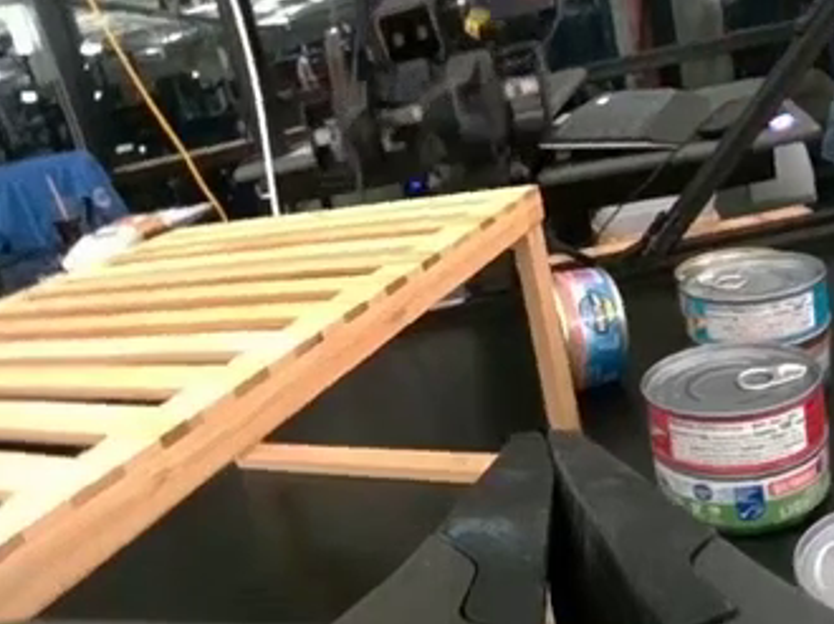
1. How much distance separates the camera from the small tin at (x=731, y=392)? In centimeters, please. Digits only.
38.8
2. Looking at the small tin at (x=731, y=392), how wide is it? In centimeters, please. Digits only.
7.8
